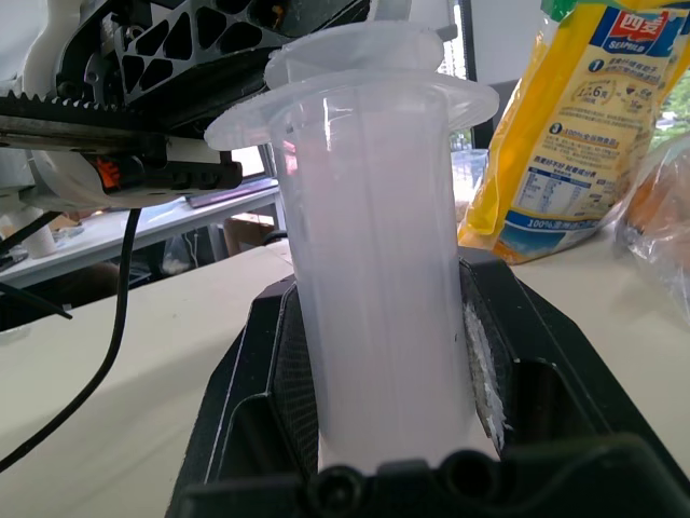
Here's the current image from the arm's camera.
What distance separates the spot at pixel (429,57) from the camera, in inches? 3.1 inches from the camera.
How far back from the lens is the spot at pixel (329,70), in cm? Estimated at 7.7 centimetres.
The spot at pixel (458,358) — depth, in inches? Estimated at 3.3 inches.
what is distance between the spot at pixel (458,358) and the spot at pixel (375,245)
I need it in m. Just about 0.028 metres.
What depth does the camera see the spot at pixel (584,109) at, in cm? Approximately 33.7 centimetres.
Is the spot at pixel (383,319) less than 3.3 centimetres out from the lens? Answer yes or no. no
